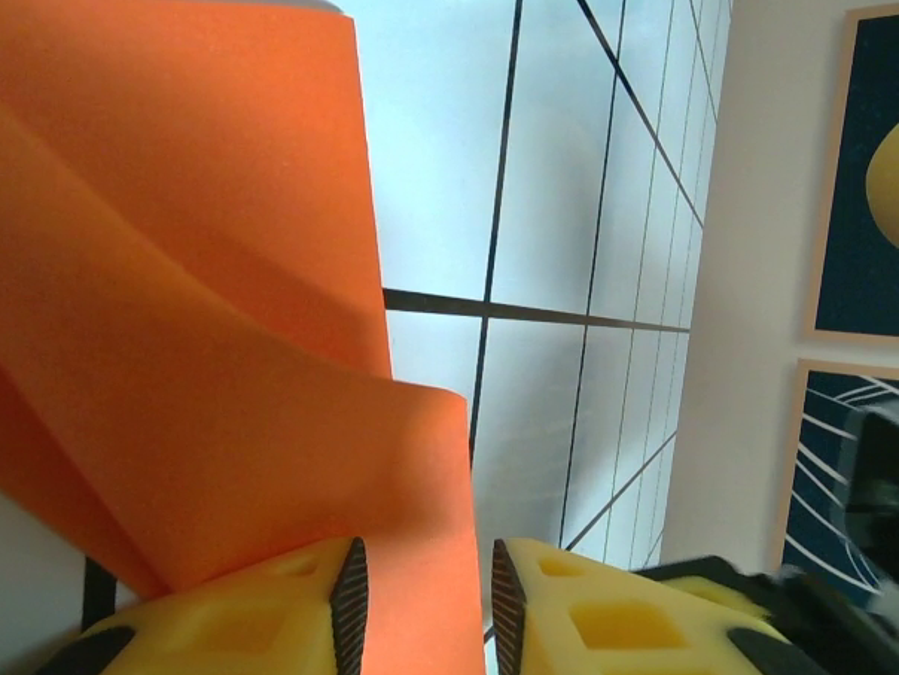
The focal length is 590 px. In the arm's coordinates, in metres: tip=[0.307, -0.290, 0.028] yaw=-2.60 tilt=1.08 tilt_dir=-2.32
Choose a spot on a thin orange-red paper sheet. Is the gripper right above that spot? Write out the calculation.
Thin orange-red paper sheet: pixel (170, 382)
Spot straight below the gripper: (376, 547)
Error right in the picture: about -0.031 m
Error up in the picture: about 0.035 m
Picture right, in the arm's axes = (cos(yaw), sin(yaw)) = (cos(-2.60), sin(-2.60)) = (-0.857, -0.516)
Picture up, in the arm's axes = (-sin(yaw), cos(yaw)) = (0.516, -0.857)
Move = error right * picture right + error up * picture up = -0.031 * (-0.857, -0.516) + 0.035 * (0.516, -0.857) = (0.045, -0.014) m
New position = tip + move = (0.307, -0.290) + (0.045, -0.014) = (0.352, -0.304) m
Distance to move = sqrt(0.045^2 + (-0.014)^2) = 0.047 m
Lined up (within 0.02 m)? 0.047 >= 0.02, so no
